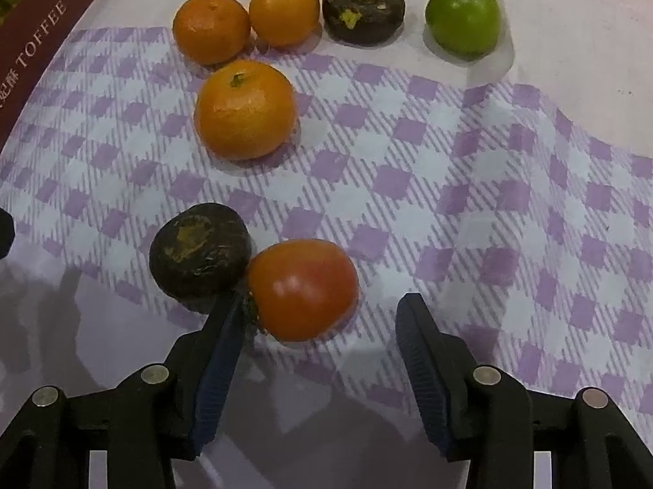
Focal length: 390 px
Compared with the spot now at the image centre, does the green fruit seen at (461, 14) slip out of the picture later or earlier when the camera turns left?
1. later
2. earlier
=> 2
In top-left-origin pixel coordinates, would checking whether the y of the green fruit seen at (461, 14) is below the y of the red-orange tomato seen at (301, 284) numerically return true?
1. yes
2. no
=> 1
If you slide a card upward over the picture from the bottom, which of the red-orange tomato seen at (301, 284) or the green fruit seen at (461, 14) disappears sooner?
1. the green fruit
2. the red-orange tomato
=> 2
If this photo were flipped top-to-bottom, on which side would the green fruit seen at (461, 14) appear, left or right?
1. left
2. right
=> 2
